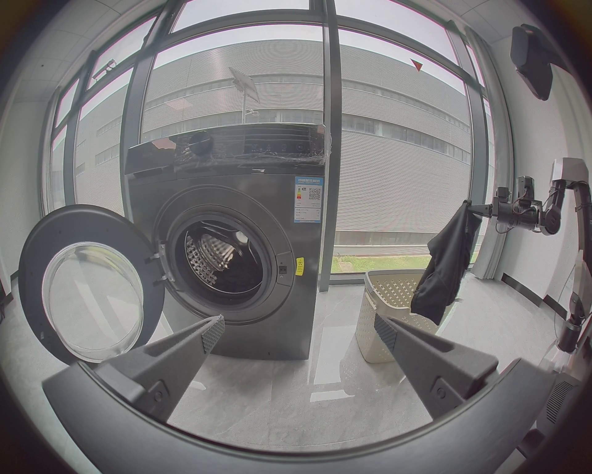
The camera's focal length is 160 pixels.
| the surface at (269, 107) range from camera | 81.1 cm |
| the surface at (167, 155) → the surface at (341, 376) length | 94.2 cm |
| the surface at (377, 187) distance from lens | 98.1 cm |
| range delta the surface at (361, 296) minus the surface at (167, 155) | 69.3 cm |
